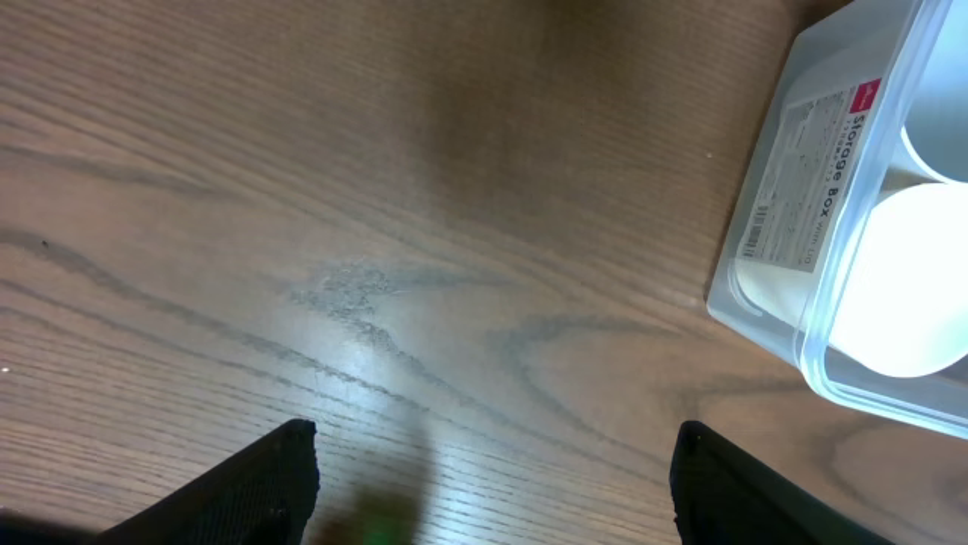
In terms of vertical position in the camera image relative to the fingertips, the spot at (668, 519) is further down.
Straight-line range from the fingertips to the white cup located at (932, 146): 0.22 metres.
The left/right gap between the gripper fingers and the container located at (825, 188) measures 0.13 metres right.
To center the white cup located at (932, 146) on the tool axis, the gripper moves 0.18 metres right and 0.03 metres up.
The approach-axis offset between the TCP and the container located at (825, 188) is 0.12 metres.
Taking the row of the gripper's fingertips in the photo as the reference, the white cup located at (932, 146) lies above it.
